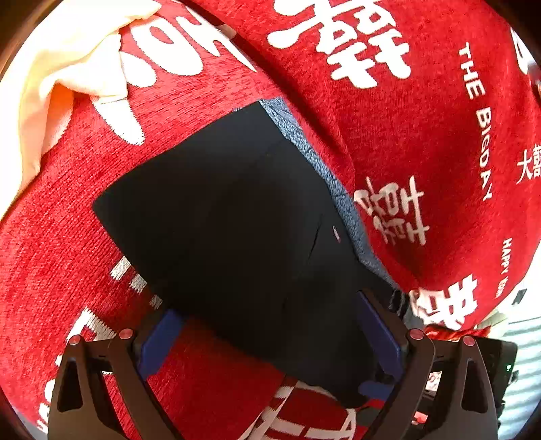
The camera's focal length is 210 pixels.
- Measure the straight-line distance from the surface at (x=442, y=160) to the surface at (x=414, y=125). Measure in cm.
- 8.3cm
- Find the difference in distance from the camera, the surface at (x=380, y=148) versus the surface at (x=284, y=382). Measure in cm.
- 9.0cm
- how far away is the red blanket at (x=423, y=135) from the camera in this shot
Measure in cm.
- 22.9cm
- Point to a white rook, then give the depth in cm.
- There isn't a white rook in this view.
